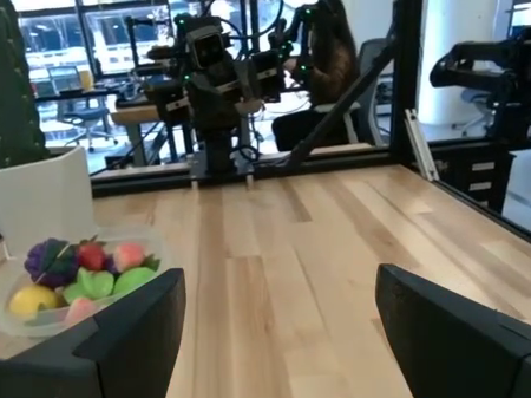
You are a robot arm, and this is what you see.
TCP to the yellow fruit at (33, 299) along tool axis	22 centimetres.
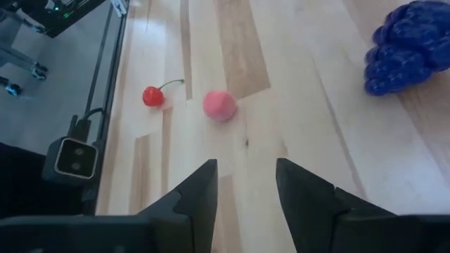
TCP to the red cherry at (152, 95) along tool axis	17 centimetres.
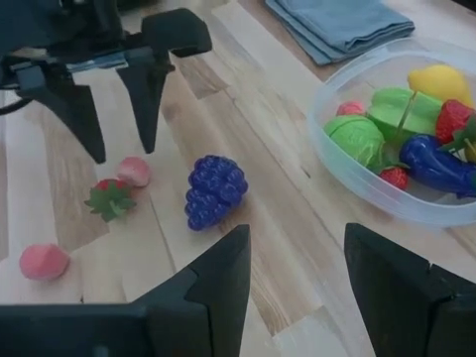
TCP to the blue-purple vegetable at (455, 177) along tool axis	13 centimetres.
